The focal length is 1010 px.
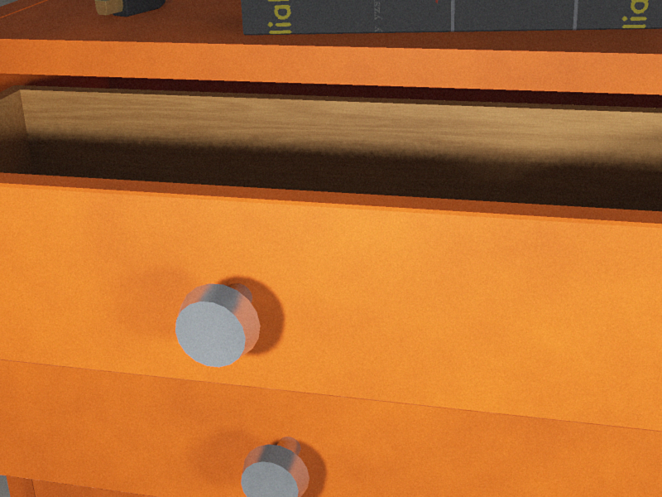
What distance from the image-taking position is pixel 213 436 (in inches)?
17.18

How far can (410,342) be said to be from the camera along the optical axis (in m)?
0.341

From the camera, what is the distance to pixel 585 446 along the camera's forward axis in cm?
39.2

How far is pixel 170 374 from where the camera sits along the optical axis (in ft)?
1.220

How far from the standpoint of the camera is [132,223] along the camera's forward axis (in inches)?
13.76

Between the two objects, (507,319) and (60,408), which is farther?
(60,408)

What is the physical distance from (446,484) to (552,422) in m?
0.054

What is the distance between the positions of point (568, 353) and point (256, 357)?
108 millimetres

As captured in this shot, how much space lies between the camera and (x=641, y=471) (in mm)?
391

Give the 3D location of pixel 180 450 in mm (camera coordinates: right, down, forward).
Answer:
(-66, 88, 444)

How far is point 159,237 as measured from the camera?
0.349 meters

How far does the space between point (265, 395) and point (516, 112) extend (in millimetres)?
174

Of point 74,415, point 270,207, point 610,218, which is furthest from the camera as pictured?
point 74,415

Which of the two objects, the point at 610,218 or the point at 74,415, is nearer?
the point at 610,218

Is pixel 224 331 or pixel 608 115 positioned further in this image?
pixel 608 115

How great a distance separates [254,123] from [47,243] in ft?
0.542

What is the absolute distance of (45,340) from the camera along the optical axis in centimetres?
38.0

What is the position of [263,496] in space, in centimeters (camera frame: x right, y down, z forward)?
(-2.7, 9.9, 40.6)

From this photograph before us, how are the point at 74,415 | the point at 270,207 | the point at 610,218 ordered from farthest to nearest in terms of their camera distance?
1. the point at 74,415
2. the point at 270,207
3. the point at 610,218

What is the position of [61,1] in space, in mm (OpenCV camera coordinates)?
(-154, -141, 579)

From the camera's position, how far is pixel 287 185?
51.1 cm

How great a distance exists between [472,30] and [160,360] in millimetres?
213

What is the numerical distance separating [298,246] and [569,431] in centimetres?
13.7
